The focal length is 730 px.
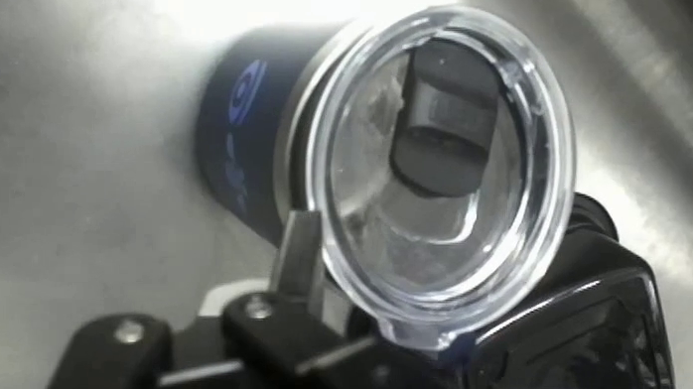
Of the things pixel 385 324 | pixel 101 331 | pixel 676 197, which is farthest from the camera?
pixel 676 197

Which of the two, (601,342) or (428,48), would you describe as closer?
(428,48)

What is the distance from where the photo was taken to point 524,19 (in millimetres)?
318

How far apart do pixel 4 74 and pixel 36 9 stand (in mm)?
24

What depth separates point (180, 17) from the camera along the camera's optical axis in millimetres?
260

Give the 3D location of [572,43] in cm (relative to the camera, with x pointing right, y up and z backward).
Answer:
(10.5, 7.1, -33.1)

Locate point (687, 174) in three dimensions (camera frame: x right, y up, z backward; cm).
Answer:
(18.0, 1.1, -37.5)

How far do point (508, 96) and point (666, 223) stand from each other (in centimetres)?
21.4

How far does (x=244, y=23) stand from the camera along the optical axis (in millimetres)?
270

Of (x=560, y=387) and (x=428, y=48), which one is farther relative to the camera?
(x=560, y=387)

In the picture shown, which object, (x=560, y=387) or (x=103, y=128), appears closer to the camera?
(x=103, y=128)

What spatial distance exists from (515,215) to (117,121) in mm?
141

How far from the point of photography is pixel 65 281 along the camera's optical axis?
0.262 meters

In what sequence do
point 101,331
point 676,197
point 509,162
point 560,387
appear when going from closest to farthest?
point 101,331, point 509,162, point 560,387, point 676,197

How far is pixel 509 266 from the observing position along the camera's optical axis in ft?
0.679

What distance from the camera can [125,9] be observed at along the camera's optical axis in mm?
252

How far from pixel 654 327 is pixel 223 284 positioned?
189 mm

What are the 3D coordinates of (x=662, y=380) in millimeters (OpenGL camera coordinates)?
(143, -84, -326)

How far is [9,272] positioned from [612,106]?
269 mm

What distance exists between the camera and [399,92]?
190 mm

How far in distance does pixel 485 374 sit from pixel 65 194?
0.558ft

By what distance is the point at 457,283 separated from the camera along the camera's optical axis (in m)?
0.201

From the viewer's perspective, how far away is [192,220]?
0.276 meters
